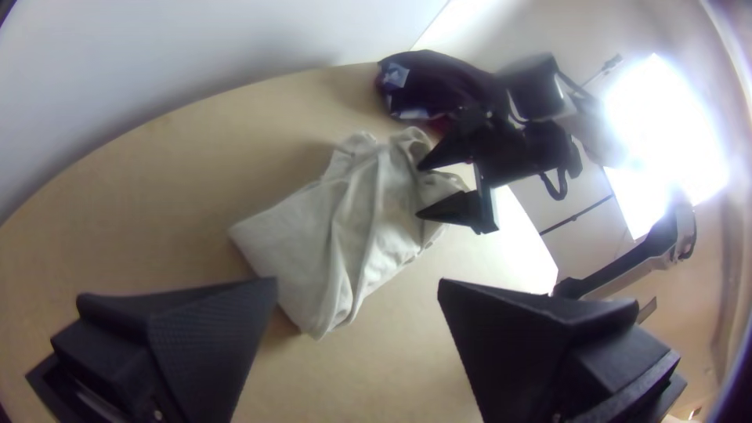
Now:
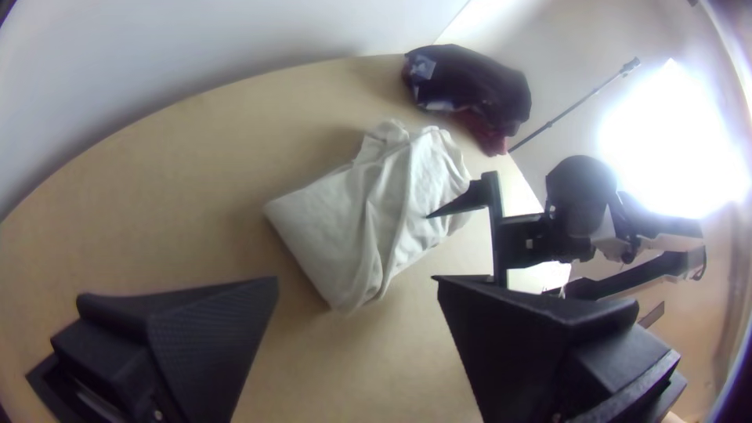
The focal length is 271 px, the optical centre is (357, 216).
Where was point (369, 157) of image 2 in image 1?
[337, 172]
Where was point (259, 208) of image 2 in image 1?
[225, 232]
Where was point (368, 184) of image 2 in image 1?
[334, 202]
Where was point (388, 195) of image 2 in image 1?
[356, 212]
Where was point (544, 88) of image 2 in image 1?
hidden
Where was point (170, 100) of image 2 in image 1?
[142, 119]
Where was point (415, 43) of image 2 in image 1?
[390, 50]
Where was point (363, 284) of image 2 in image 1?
[331, 308]
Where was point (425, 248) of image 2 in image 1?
[400, 264]
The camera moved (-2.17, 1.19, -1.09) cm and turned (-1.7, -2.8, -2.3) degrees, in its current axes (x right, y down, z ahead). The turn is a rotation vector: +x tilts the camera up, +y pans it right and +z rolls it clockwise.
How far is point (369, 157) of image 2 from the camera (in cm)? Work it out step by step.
In image 1: (337, 172)
Lens distortion: small
With the camera's turn undone = (337, 172) rotated by (1.7, 2.8, 2.3) degrees = (352, 163)
Disparity in x = 352 - 369 = -17 px
Pixels from centre = 352 - 357 = -5 px
Depth = (focal length × move right - pixels from centre × move ahead) / disparity = (271 × (-2.17) - (-5) × (-1.09)) / (-17) = (-588.07 - 5.45) / (-17) = -593.52 / (-17) = 34.9 cm
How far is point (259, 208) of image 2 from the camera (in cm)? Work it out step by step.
In image 1: (225, 232)
Lens distortion: too large to triangulate
Estimated depth ≈ 30.0 cm
